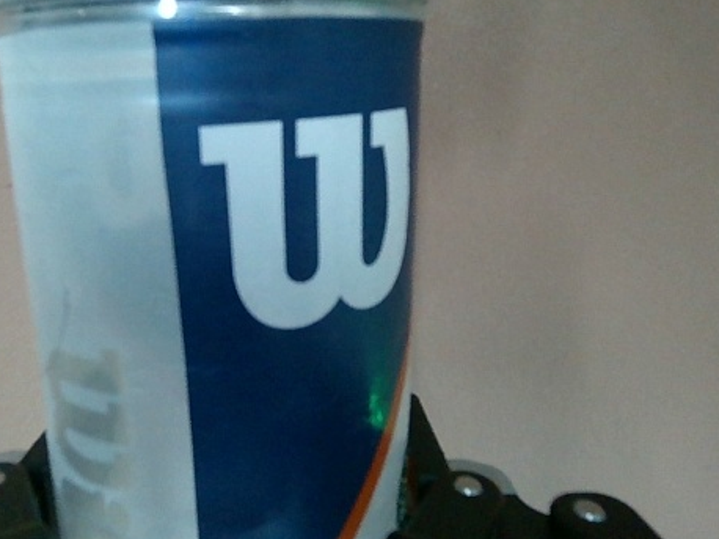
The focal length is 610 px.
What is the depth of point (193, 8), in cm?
7.9
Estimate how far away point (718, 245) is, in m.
0.198
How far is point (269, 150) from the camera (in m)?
0.085
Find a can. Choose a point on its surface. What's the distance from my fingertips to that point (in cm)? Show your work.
Where the fingertips would meet: at (247, 438), depth ≈ 16.4 cm
Can: at (212, 118), depth ≈ 8.2 cm
Ahead = object depth - fingertip depth = 8.2 - 16.4 = -8.2 cm
Right of the fingertips ≈ 0.0 cm
Down from the fingertips ≈ -7.4 cm
Total distance = √(ahead² + right² + down²) = √((-8.2)² + 0.0² + (-7.4)²) = 11.0 cm
